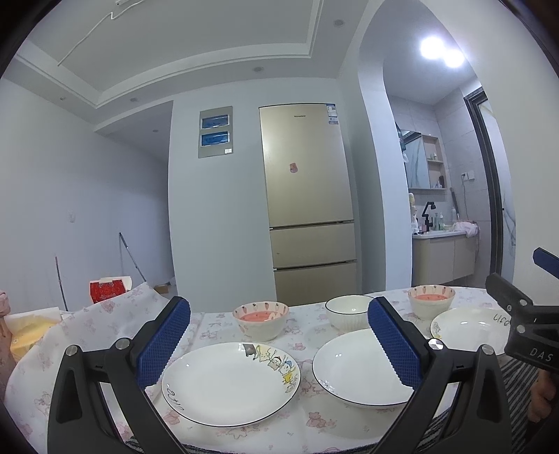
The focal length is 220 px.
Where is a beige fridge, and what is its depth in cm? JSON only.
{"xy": [305, 166], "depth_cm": 122.4}
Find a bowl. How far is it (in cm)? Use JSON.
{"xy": [266, 325], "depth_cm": 38.2}
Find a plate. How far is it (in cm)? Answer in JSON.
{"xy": [231, 383], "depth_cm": 25.5}
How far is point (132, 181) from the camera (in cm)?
260.9
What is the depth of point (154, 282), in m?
2.999
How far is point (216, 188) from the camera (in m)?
1.718
